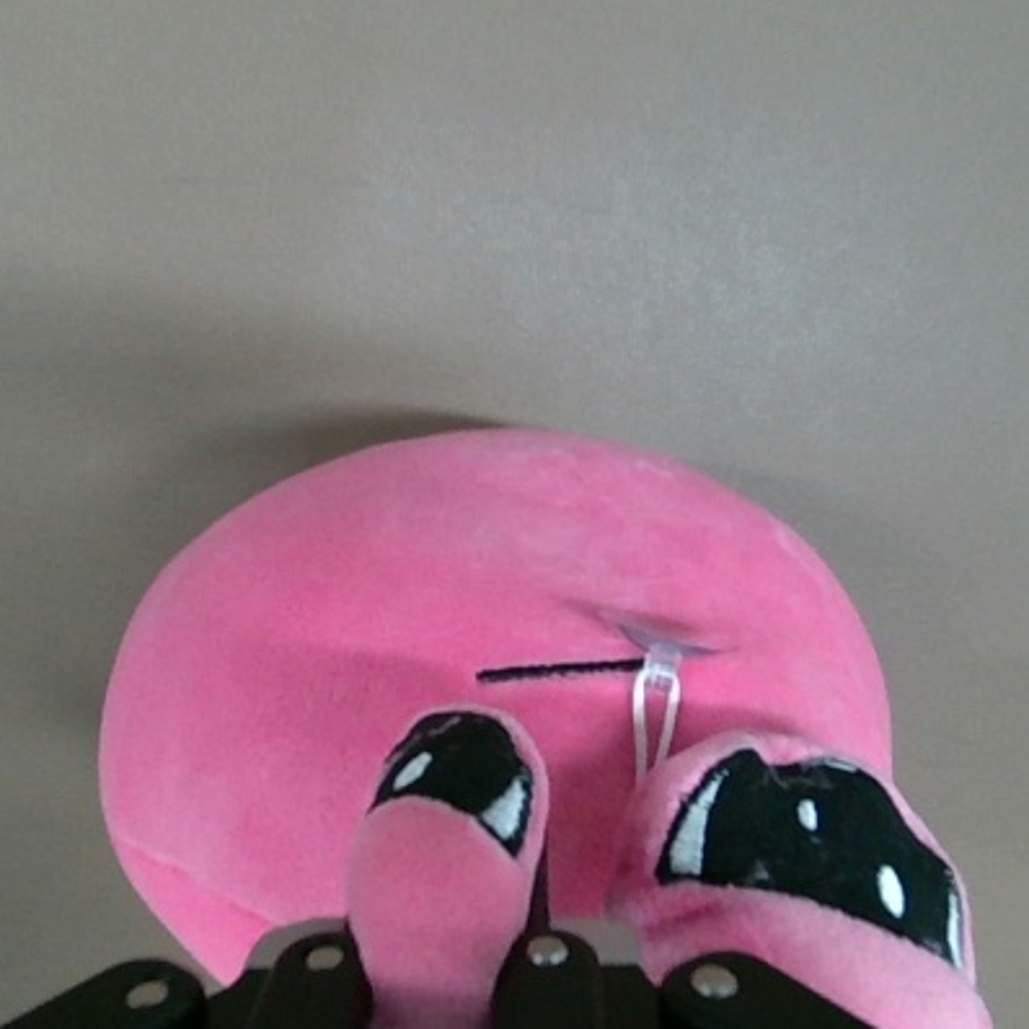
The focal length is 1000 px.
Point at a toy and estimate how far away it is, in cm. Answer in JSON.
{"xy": [448, 650], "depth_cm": 20.0}
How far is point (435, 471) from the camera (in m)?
0.24
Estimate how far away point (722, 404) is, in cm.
33.5
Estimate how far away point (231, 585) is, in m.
0.23
